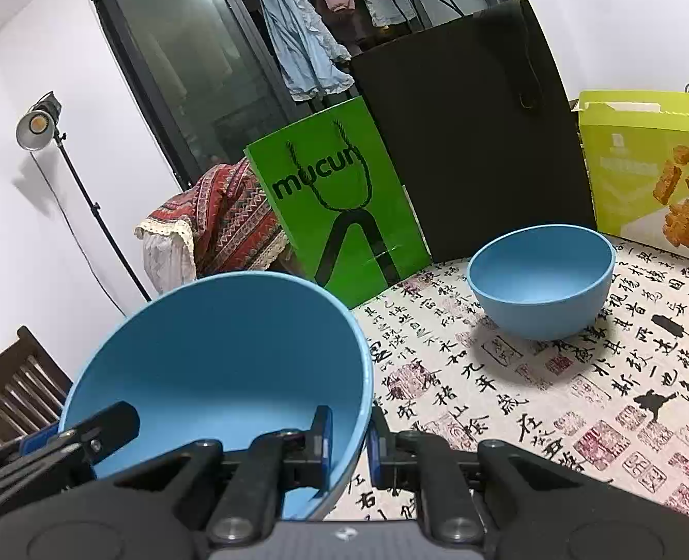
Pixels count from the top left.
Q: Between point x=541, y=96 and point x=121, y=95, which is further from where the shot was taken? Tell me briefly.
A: Point x=121, y=95 is the more distant one.
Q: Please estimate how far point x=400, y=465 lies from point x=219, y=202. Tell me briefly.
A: Just about 1011 mm.
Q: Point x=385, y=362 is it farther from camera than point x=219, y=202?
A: no
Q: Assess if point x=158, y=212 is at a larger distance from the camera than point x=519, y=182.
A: yes
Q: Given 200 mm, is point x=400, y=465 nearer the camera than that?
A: yes
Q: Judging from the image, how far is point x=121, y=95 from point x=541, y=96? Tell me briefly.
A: Around 1843 mm, point to point.
